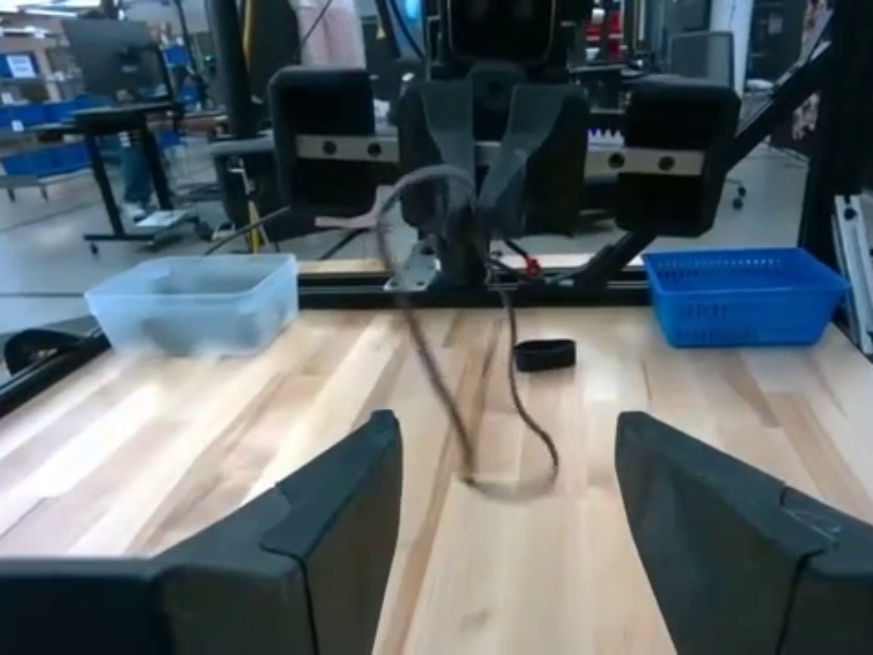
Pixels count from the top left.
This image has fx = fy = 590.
the blue basket at (753, 297) how wide
(in mm) Answer in JSON.
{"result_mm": 147}
The blue basket at (753, 297) — depth (mm)? Answer in JSON.
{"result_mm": 485}
